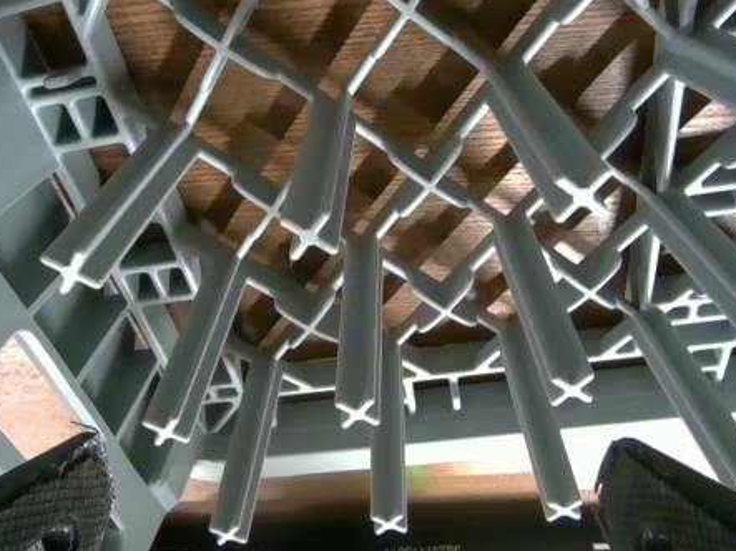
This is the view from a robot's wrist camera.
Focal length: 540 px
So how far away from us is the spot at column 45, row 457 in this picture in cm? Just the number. 7.8
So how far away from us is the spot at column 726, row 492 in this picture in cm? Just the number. 7.3
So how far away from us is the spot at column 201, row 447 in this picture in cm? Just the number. 25.6
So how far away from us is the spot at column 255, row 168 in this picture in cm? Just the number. 20.1
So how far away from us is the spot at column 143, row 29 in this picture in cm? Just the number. 17.2
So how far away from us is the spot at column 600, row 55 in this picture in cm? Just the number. 17.5
